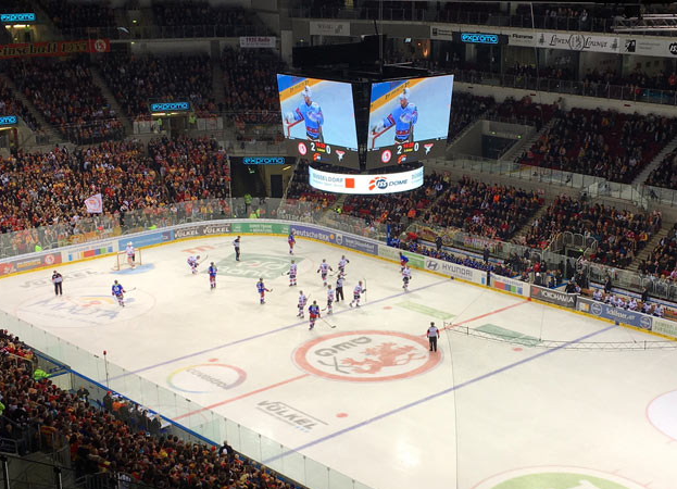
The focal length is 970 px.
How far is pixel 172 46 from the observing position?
56978 mm

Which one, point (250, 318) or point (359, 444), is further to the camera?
point (250, 318)

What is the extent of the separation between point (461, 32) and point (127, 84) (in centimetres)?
1814

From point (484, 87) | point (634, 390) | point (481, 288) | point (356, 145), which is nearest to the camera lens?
point (634, 390)

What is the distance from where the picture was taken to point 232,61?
5721cm

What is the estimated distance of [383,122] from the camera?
3186 centimetres

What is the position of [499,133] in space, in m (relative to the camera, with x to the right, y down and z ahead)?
(7.94, -5.48, 48.12)

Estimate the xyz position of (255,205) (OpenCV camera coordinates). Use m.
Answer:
(-3.88, -1.80, 47.09)

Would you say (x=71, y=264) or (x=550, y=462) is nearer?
(x=550, y=462)

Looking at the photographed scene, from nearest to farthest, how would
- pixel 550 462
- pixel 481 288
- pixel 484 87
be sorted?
pixel 550 462
pixel 481 288
pixel 484 87

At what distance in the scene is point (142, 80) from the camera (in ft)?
178

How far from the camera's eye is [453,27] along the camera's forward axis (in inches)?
1907

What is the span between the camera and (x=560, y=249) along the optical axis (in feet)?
123

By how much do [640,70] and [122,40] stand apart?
27.1m

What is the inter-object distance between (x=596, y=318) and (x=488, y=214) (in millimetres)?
9520

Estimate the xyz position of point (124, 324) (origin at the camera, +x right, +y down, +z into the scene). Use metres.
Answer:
(-7.26, 2.75, 33.78)

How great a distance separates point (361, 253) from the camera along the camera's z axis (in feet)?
142

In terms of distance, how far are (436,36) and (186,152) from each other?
1385 centimetres

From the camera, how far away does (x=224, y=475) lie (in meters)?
18.5

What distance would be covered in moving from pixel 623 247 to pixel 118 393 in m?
19.8

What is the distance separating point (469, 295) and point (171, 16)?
28.2 metres

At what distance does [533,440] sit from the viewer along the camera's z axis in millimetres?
23466
